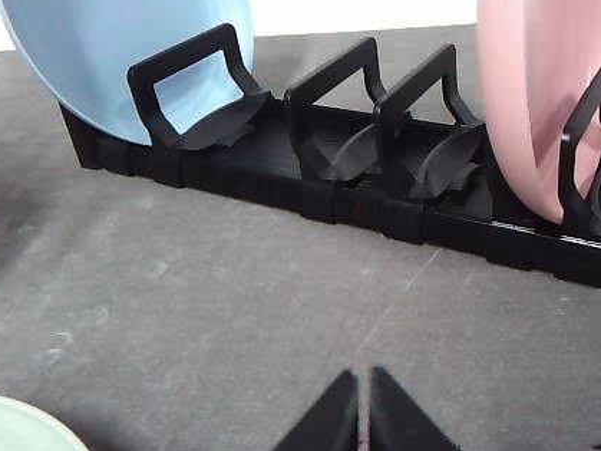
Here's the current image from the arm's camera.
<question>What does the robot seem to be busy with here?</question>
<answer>It seems to be sorting plates into or out of a black rack.</answer>
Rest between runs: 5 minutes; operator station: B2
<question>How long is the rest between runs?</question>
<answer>5 minutes</answer>
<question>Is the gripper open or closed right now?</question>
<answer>It looks closed or nearly closed, with only a narrow gap between its fingers.</answer>
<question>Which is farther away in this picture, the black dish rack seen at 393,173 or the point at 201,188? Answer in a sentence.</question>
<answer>Of the black dish rack seen at 393,173 and the point at 201,188, the more distant from the viewpoint is the point at 201,188.</answer>
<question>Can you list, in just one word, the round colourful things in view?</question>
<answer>Plates</answer>
